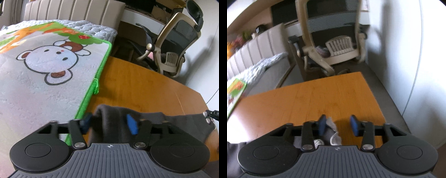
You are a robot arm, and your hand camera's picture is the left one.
Question: The chair @ <178, 48> vs the dark grey cloth @ <116, 123>: how much deeper into the scene is the first?
Answer: That's about 566 millimeters.

Question: Using depth, how far is the dark grey cloth @ <116, 123> from the bear mat @ <41, 68>?
Answer: Straight line: 209 millimeters.

Question: Tell me how far it is between the wooden table @ <137, 84> and the chair @ <178, 48>.
Answer: Straight line: 778 millimeters.

Question: what depth is the bear mat @ <41, 68> at
Answer: 201 millimeters from the camera.

Question: So how far away from us is the wooden table @ <137, 84> in this picture?
Answer: I'd say 269 millimeters.

Question: I'd like to know the distance between pixel <109, 101> and pixel <107, 89>.
Answer: Just about 33 millimeters.

